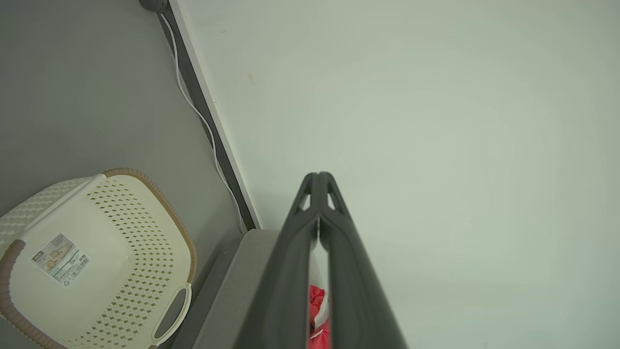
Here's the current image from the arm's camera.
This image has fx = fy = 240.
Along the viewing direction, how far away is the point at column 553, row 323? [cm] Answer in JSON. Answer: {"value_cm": 59.2}
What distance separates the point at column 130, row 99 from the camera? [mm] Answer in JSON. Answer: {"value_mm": 326}
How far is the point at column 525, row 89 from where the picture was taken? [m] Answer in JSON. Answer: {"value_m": 0.346}
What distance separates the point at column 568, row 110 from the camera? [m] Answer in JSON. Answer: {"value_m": 0.345}
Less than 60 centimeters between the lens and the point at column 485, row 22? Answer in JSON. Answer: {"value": true}
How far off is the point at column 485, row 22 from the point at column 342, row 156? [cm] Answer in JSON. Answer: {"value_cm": 29.6}
